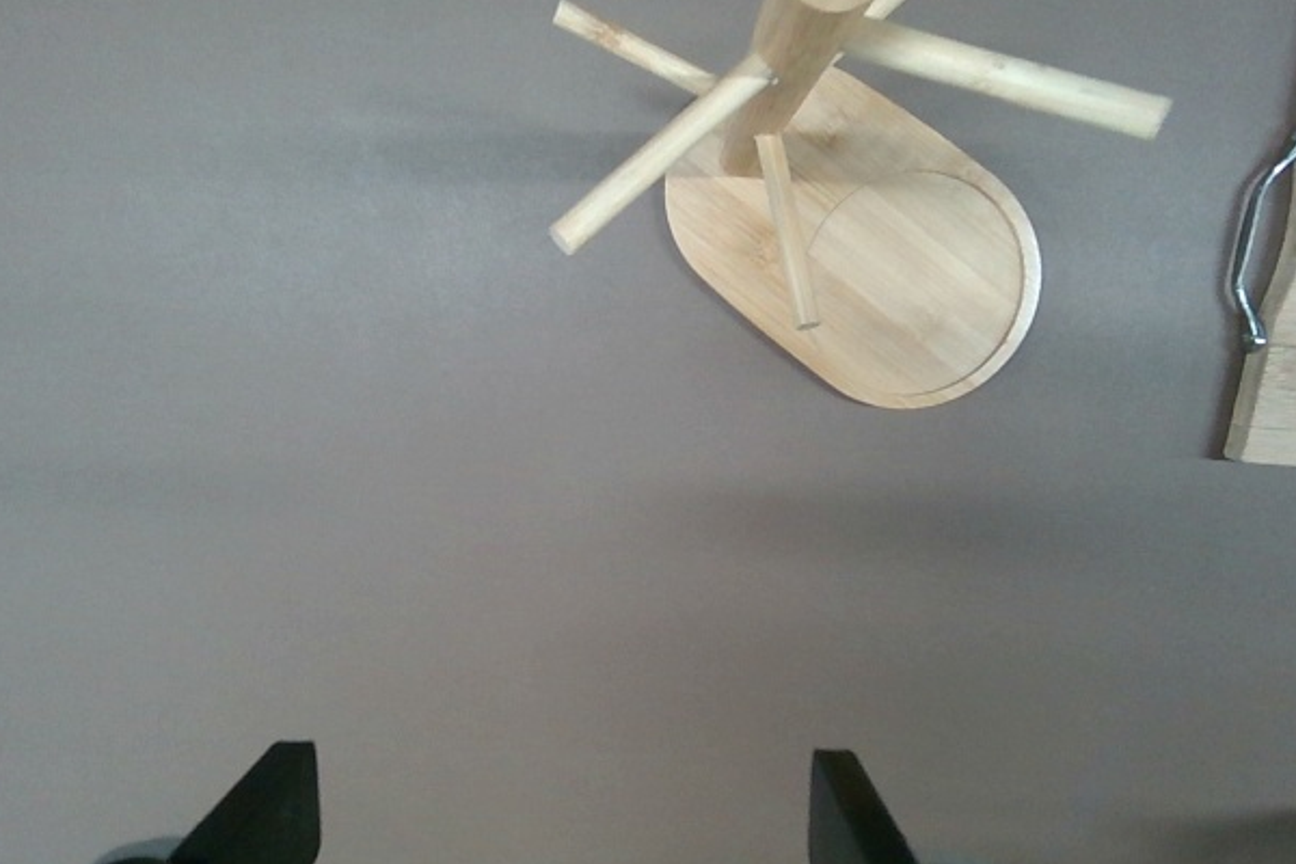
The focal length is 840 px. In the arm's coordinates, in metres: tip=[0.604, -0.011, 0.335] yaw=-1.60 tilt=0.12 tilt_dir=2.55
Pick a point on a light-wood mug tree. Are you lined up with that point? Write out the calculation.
Light-wood mug tree: at (834, 219)
Where the gripper would land: (636, 474)
Error right in the picture ≈ 0.111 m
Error up in the picture ≈ 0.142 m
Picture right, in the arm's axes = (cos(yaw), sin(yaw)) = (cos(-1.60), sin(-1.60)) = (-0.029, -1.000)
Picture up, in the arm's axes = (-sin(yaw), cos(yaw)) = (1.000, -0.029)
Move = error right * picture right + error up * picture up = 0.111 * (-0.029, -1.000) + 0.142 * (1.000, -0.029) = (0.139, -0.115) m
Goal = tip + move = (0.604, -0.011) + (0.139, -0.115) = (0.743, -0.126) m
Length of the move = sqrt(0.139^2 + (-0.115)^2) = 0.180 m
Lined up (within 0.02 m)? 0.180 >= 0.02, so no
